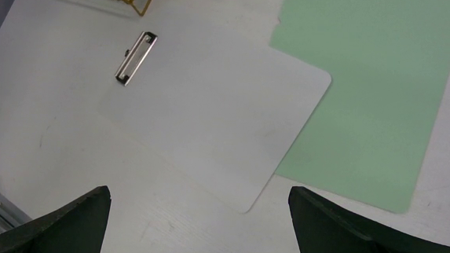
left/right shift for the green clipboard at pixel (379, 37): 230 mm to the right
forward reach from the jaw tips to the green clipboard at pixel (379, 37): 281 mm
